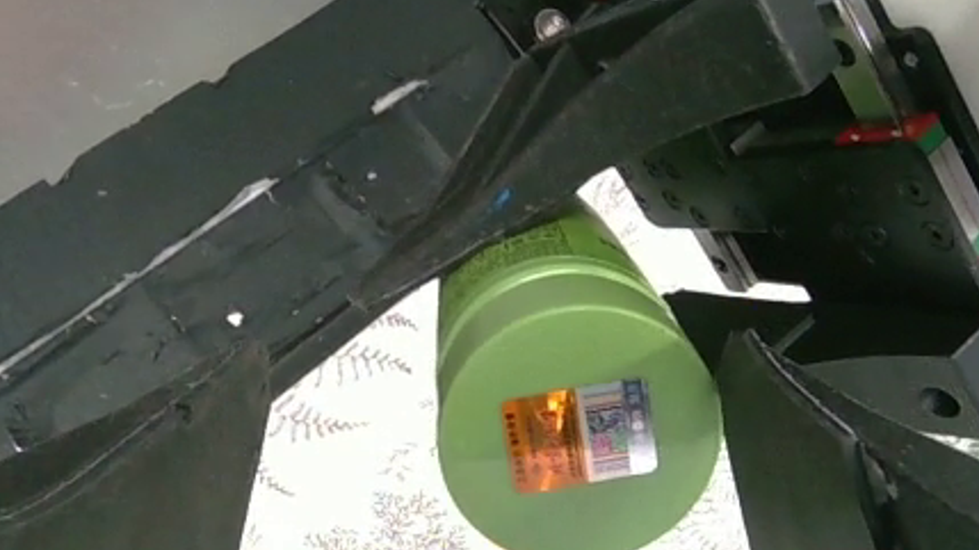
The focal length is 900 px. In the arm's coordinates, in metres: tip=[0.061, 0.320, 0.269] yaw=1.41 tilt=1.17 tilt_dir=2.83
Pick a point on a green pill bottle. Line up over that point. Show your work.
Green pill bottle: pixel (580, 402)
Going straight down, the gripper lands at: (494, 362)
Offset right in the image ≈ 0.014 m
Offset up in the image ≈ -0.006 m
Image right, in the arm's axes = (cos(yaw), sin(yaw)) = (cos(1.41), sin(1.41)) = (0.160, 0.987)
Image up, in the arm's axes = (-sin(yaw), cos(yaw)) = (-0.987, 0.160)
Move = offset right × image right + offset up × image up = 0.014 × (0.160, 0.987) + (-0.006) × (-0.987, 0.160) = (0.008, 0.013) m
Goal = tip + move = (0.061, 0.320) + (0.008, 0.013) = (0.069, 0.333) m
Distance to move = √(0.008² + 0.013²) = 0.015 m
Lined up before the move (within 0.02 m)? 0.015 < 0.02, so yes
